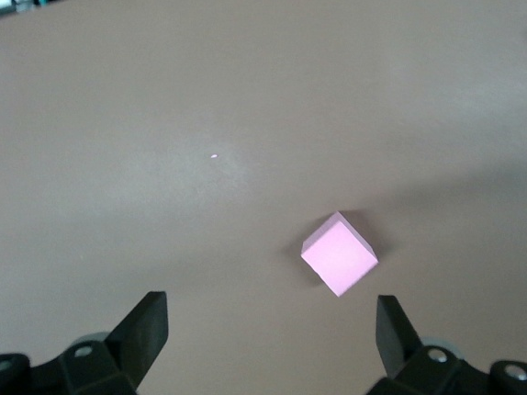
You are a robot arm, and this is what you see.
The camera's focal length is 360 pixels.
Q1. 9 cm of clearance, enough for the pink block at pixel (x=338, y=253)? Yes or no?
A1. Yes.

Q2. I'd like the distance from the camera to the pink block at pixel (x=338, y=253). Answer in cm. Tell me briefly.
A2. It's roughly 39.0 cm from the lens.

